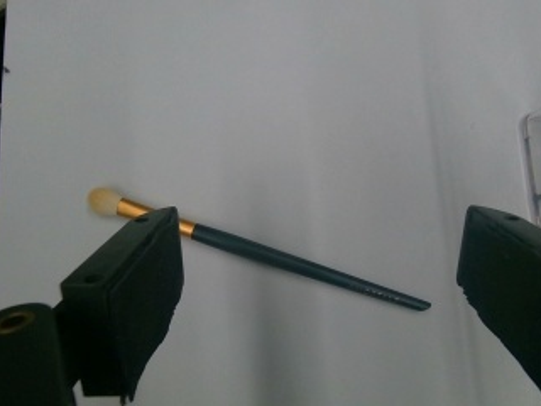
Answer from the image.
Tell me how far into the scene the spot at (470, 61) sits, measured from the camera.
About 18.1 cm from the camera.
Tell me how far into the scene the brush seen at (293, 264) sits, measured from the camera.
About 16.1 cm from the camera.
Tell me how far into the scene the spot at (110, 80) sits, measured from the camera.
About 17.7 cm from the camera.
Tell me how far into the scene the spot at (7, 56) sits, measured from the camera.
About 17.8 cm from the camera.
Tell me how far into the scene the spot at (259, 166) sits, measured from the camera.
About 17.2 cm from the camera.
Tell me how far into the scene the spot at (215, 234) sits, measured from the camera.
About 16.2 cm from the camera.
